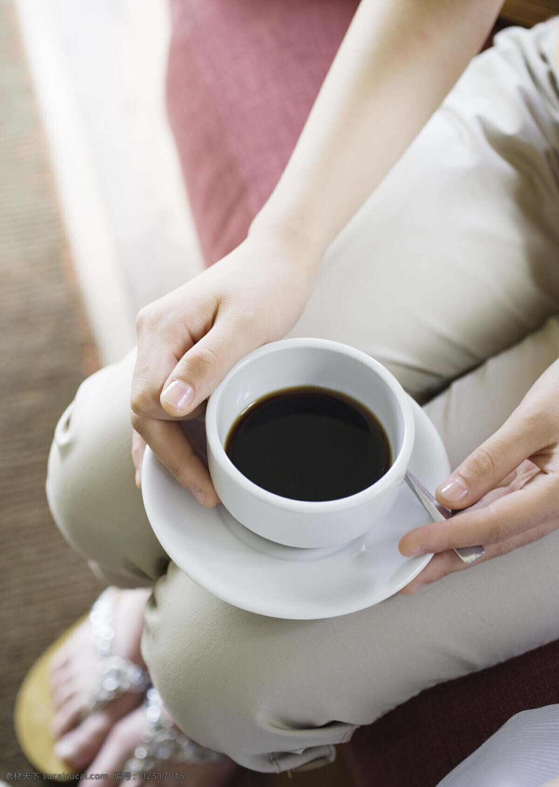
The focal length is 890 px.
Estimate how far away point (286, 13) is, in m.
0.687
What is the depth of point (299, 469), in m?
0.434
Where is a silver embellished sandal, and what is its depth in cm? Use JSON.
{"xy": [101, 694], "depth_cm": 64.1}
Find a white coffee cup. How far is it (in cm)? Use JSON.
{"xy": [319, 375], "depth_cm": 44.2}
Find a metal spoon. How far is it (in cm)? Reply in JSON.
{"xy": [440, 516], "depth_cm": 42.1}
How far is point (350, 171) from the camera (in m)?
0.527
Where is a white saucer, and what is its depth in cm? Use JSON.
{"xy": [290, 566], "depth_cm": 42.1}
